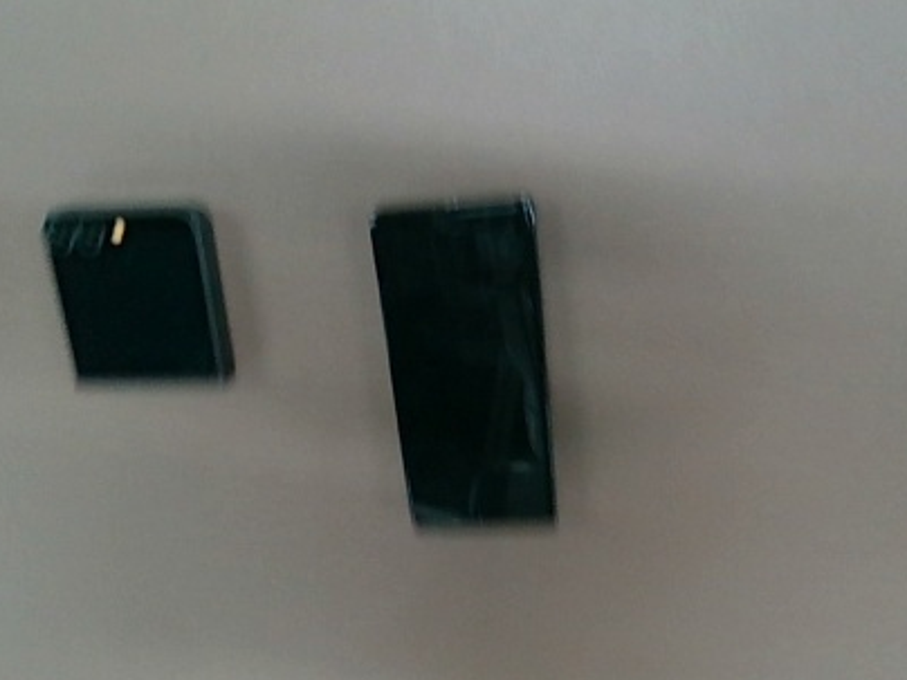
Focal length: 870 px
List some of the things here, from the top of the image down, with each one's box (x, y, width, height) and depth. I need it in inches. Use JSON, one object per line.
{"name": "black smartphone", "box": [370, 197, 185, 328], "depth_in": 14.7}
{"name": "black smartphone", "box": [43, 204, 190, 178], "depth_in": 15.4}

